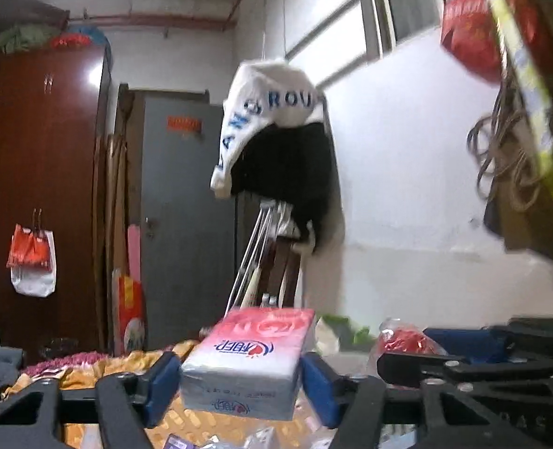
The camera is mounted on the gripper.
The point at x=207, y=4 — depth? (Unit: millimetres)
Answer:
2779 millimetres
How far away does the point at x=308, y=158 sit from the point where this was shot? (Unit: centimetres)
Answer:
139.6 centimetres
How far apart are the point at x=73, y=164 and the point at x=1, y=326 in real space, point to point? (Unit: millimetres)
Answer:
1237 millimetres
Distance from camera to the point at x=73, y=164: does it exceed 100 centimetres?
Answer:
Yes
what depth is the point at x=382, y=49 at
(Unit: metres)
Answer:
1.167 metres
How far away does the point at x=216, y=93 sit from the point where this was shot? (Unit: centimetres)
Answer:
291.9 centimetres
